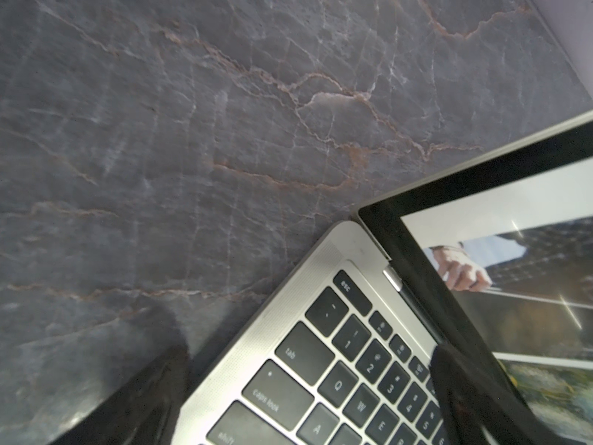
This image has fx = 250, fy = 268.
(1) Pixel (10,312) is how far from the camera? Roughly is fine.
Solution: 8 centimetres.
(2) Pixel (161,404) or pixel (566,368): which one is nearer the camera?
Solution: Pixel (161,404).
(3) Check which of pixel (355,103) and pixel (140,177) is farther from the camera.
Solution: Pixel (355,103).
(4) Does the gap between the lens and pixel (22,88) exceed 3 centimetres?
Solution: Yes.
